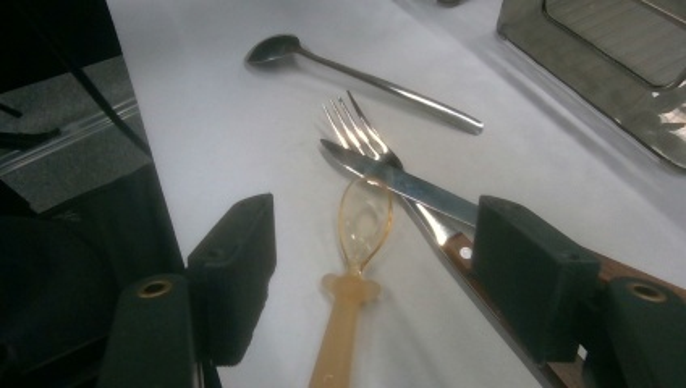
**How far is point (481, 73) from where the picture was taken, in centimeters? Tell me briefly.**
The distance from the camera to point (481, 73) is 23.3 cm.

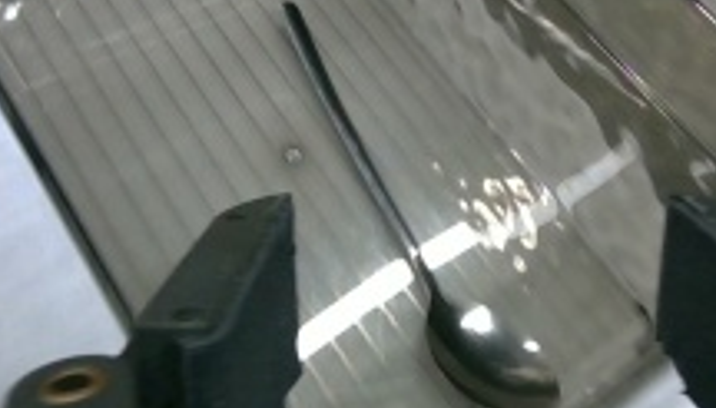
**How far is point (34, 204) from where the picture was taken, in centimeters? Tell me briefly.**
The distance from the camera to point (34, 204) is 25.1 cm.

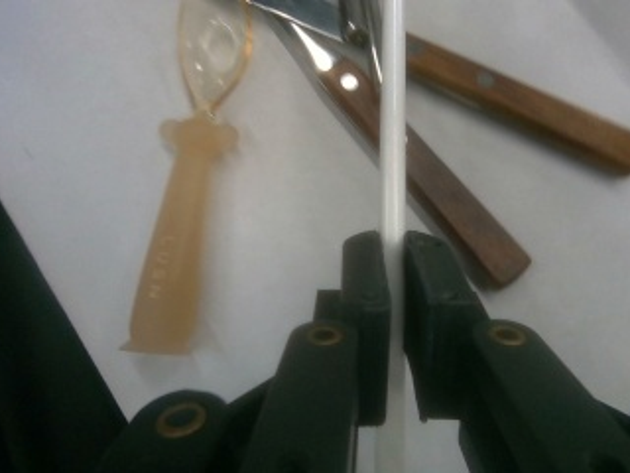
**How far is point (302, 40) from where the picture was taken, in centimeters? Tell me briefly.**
The distance from the camera to point (302, 40) is 16.3 cm.

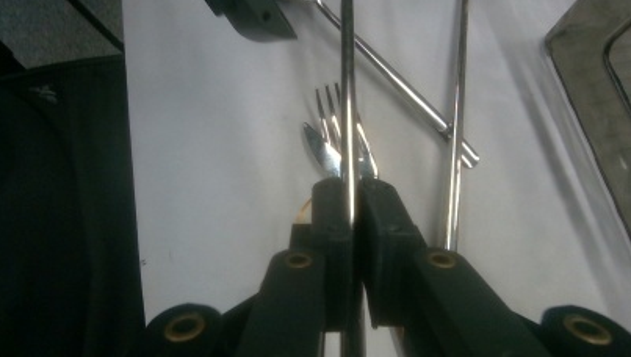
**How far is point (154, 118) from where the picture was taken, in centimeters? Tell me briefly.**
The distance from the camera to point (154, 118) is 19.8 cm.

